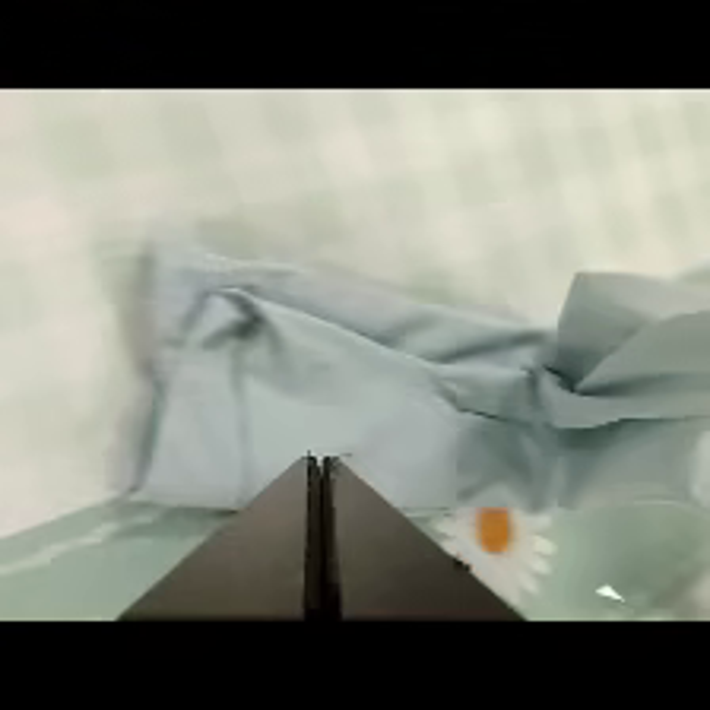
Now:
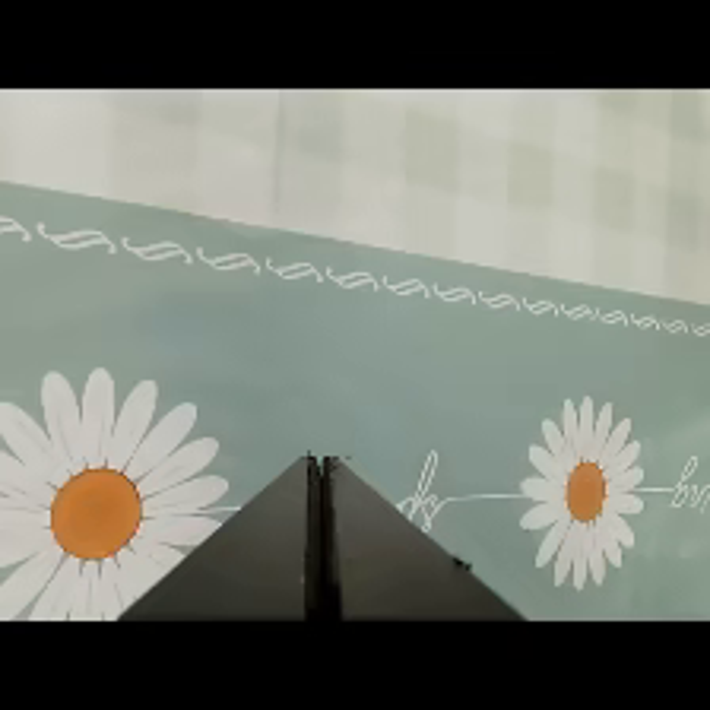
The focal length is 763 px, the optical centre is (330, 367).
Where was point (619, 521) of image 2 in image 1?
[534, 534]
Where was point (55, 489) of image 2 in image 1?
out of view
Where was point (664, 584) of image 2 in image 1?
[592, 561]
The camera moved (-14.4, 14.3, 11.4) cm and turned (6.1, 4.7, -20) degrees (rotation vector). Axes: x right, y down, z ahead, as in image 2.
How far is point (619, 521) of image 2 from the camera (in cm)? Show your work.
In image 1: (534, 534)
Lens distortion: small
Corrected for the turn = (534, 534) rotated by (-6.1, -4.7, 20) degrees = (391, 667)
Disparity in x = 391 - 619 = -228 px
Pixels from centre = 391 - 330 = 61 px
Depth = (focal length · move right - pixels from centre · move ahead) / disparity = (763 · (-14.4) - 61 · 11.4) / (-228) = (-10987.2 - 695.4) / (-228) = -11682.6 / (-228) = 51.2 cm
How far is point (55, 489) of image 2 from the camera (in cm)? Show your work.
In image 1: out of view, so can't triangulate
Estimated depth ≈ 30.6 cm
